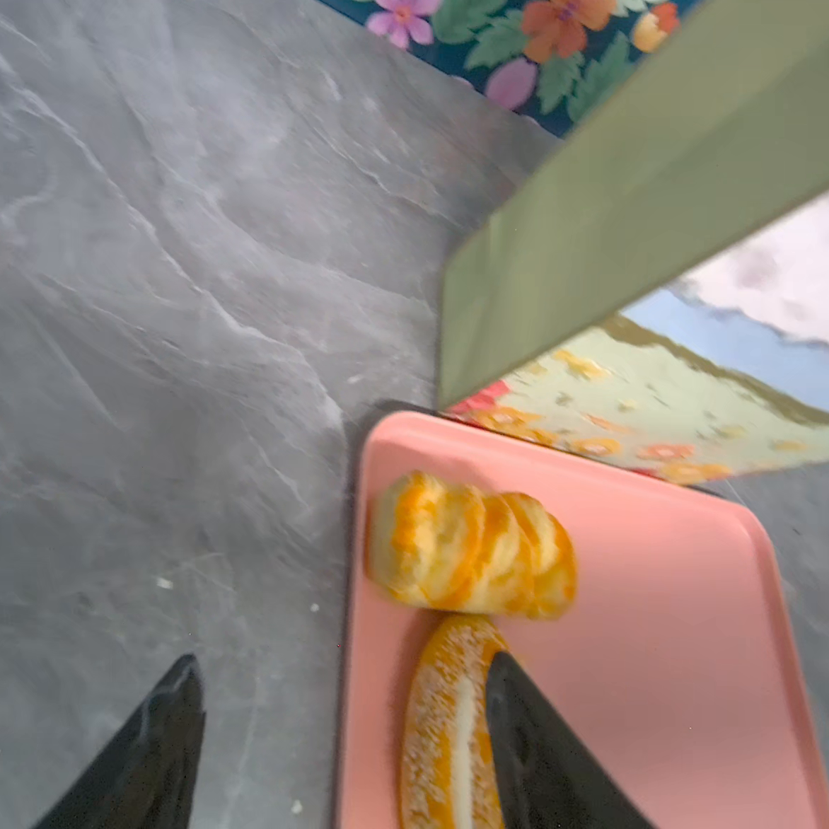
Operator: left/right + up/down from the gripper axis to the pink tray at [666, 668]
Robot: Right by 8.4 in; down by 7.7 in.
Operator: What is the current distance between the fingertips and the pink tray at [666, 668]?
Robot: 12.7 in.
